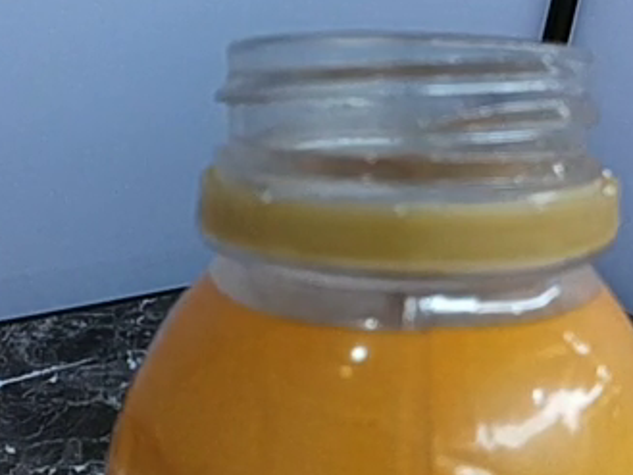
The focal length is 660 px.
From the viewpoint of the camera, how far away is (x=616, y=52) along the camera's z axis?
860 mm

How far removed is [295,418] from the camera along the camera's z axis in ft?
0.179

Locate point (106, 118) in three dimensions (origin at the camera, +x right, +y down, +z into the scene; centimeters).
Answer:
(-20.8, -11.6, 62.4)

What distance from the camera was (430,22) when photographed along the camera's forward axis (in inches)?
31.40

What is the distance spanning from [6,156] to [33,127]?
0.038 metres

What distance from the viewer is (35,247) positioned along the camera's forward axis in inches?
25.26

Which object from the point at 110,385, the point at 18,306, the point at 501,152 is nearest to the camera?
the point at 501,152

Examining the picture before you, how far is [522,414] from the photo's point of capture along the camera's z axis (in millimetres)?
53

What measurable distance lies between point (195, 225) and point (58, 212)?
0.163 metres

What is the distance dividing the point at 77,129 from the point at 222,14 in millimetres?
186

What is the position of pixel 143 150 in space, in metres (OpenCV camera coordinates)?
(-0.179, -0.088, 0.664)

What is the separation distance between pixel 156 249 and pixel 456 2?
1.594 feet

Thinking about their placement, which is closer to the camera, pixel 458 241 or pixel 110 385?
pixel 458 241

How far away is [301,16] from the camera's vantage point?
0.694m

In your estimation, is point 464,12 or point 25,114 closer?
point 25,114

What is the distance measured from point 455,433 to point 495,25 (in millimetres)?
902

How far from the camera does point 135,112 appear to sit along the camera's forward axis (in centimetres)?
64.1

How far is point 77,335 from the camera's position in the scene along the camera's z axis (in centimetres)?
62.7

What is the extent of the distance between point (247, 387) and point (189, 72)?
635 millimetres

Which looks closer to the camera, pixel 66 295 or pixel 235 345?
pixel 235 345

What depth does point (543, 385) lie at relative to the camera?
2.13 inches

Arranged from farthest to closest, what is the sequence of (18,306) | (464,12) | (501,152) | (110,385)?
(464,12) > (18,306) > (110,385) > (501,152)

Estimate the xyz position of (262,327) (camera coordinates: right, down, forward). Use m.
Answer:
(-0.005, 0.008, 0.058)
